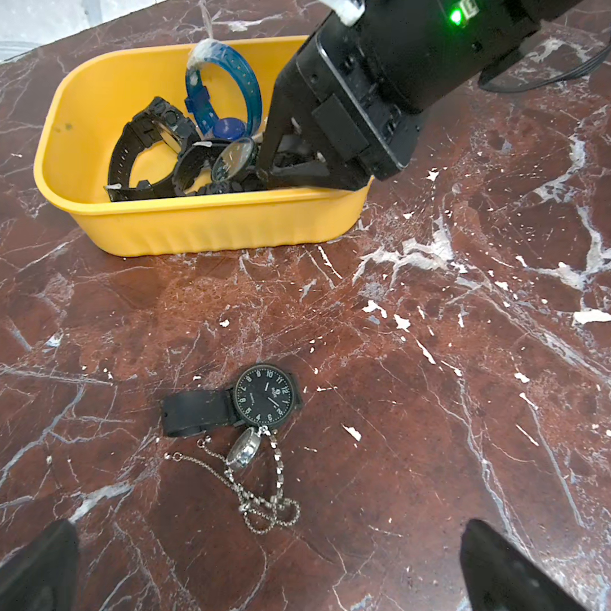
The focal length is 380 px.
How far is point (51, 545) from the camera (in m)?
0.083
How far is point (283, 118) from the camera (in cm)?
20.8
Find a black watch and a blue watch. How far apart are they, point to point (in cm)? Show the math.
Black watch: pixel (261, 401), depth ≈ 23.9 cm
Blue watch: pixel (216, 53), depth ≈ 28.6 cm
Gap across the image ≈ 24.0 cm
Depth gap = 28.6 − 23.9 = 4.7 cm
Distance = √(gap across the image² + depth gap²) = √(24.0² + 4.7²) = 24.5 cm
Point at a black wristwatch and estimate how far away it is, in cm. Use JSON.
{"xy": [160, 121], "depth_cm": 29.8}
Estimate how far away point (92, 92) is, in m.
0.314
